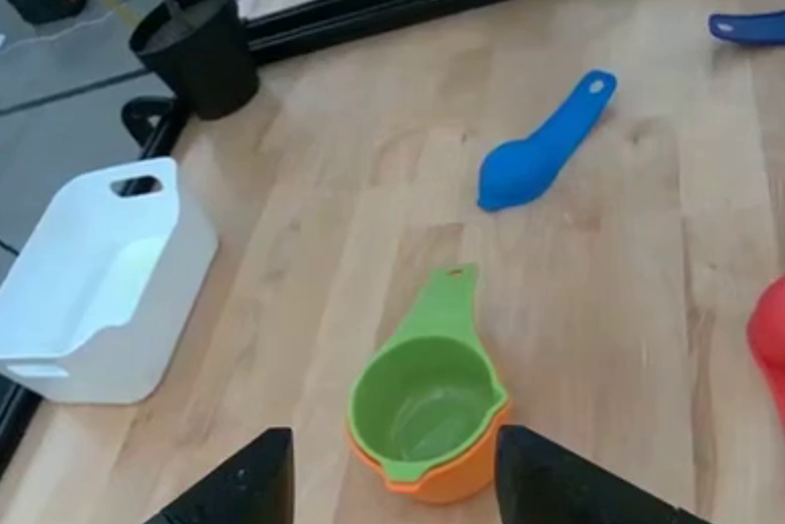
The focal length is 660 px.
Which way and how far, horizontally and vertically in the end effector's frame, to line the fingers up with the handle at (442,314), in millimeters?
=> 47 millimeters to the right, 50 millimeters down.
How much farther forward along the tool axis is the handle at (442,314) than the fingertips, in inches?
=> Approx. 9.9 inches.
